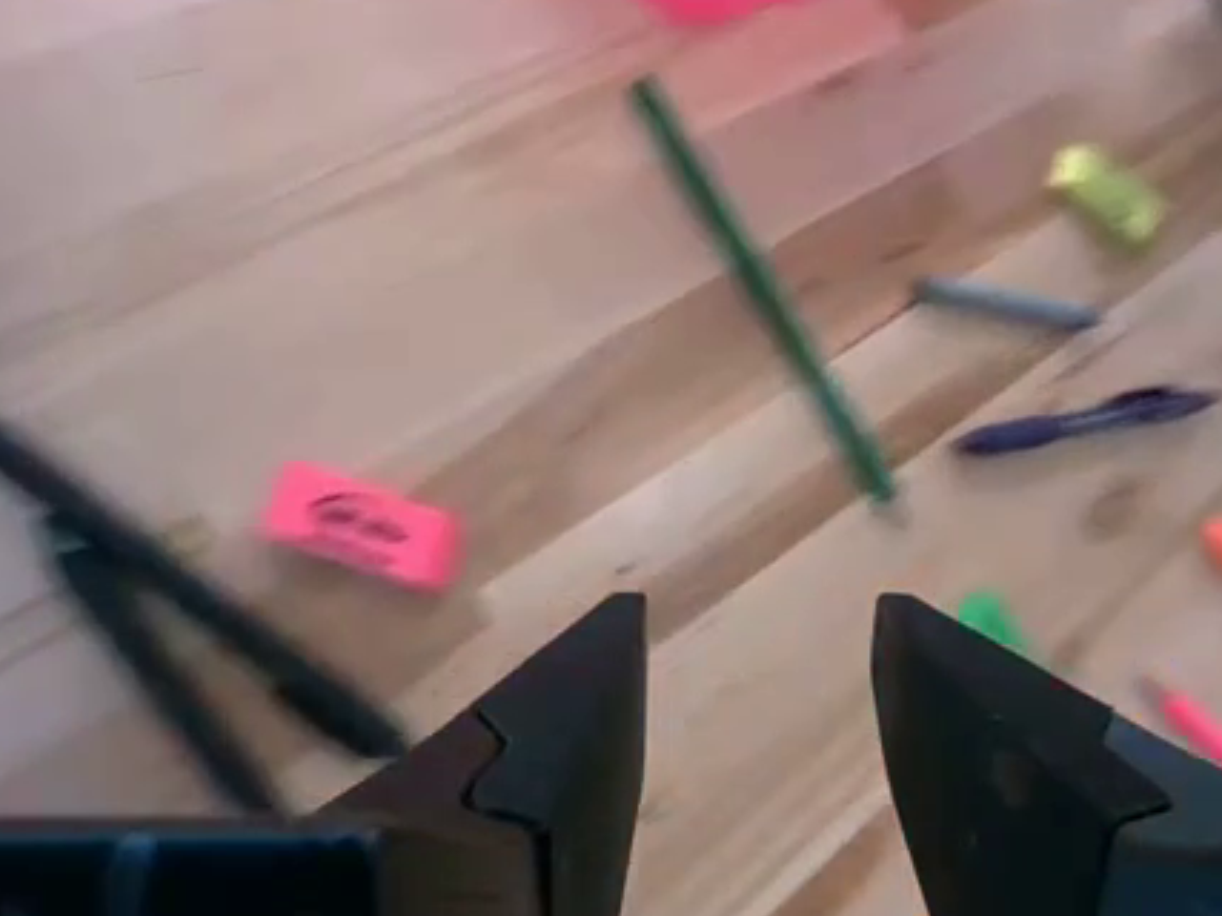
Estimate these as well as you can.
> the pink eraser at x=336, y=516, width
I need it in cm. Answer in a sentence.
A gripper closing on the pink eraser at x=336, y=516 needs an opening of about 2.1 cm.
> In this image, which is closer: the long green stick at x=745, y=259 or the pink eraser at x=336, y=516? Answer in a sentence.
The nearer to the camera, of the long green stick at x=745, y=259 and the pink eraser at x=336, y=516, is the pink eraser.
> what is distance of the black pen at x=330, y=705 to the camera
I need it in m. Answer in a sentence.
The black pen at x=330, y=705 has a depth from the camera of 0.240 m.
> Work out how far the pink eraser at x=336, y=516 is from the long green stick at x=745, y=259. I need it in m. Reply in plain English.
Straight-line distance, the pink eraser at x=336, y=516 to the long green stick at x=745, y=259: 0.155 m.
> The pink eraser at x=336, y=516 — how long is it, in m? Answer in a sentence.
Judging from the image, the pink eraser at x=336, y=516 is about 0.051 m long.
